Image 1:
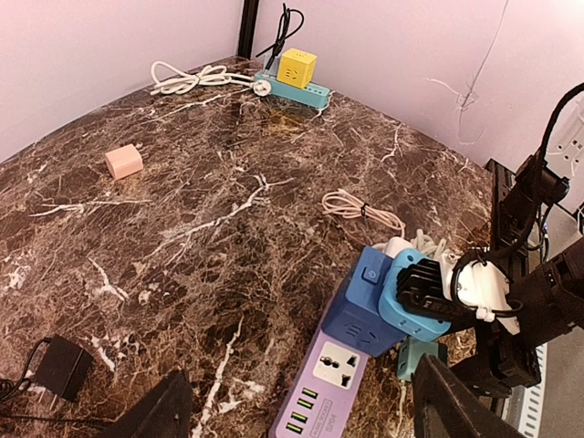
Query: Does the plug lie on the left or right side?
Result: left
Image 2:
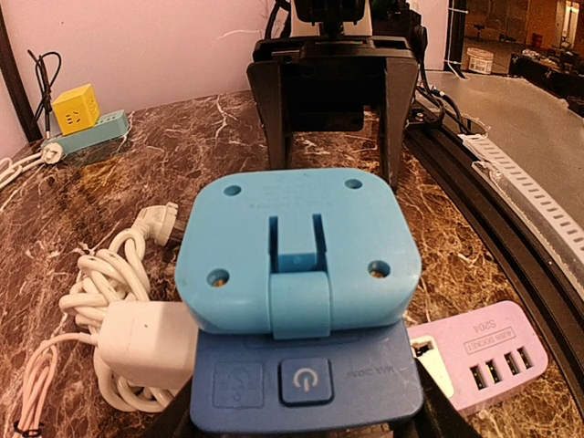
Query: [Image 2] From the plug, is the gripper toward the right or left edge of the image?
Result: right
